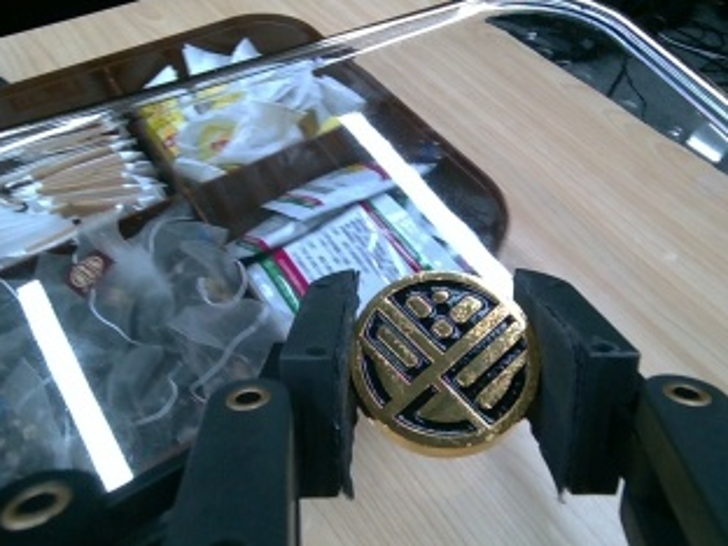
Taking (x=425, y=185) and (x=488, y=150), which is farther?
(x=488, y=150)

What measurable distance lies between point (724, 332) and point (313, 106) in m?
0.271

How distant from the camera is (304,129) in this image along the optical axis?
0.292 metres

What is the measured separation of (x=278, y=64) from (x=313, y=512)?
0.272 meters

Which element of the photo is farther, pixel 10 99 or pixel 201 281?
pixel 10 99

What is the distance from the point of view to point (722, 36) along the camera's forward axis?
5.363ft

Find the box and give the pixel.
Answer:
(47, 92)

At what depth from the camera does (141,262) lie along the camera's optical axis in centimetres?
22.7

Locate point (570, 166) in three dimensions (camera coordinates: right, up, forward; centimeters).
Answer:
(14.5, 7.5, 34.8)

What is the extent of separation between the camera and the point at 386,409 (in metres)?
0.084

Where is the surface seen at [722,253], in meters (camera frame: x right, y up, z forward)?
(0.225, 0.012, 0.304)

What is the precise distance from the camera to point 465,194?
0.835 feet

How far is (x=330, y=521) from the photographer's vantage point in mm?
221

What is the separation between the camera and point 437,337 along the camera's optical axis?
0.294ft

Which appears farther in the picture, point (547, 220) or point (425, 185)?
point (547, 220)

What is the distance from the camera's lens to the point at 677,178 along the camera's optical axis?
34.2 centimetres

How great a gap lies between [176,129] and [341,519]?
0.771 feet

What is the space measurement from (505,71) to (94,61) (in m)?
0.300
